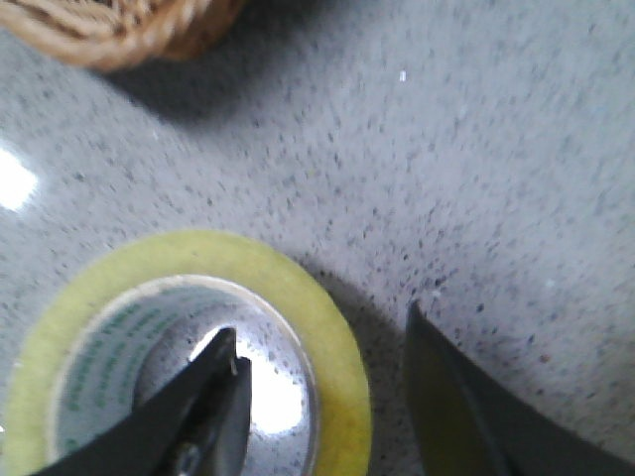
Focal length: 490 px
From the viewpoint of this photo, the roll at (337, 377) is 5.6 inches away.
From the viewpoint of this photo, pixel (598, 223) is 7.5 inches away.
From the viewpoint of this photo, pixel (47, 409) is 5.9 inches away.
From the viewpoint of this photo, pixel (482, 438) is 2.7 inches away.
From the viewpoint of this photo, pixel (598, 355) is 7.0 inches away.
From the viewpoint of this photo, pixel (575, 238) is 7.5 inches away.
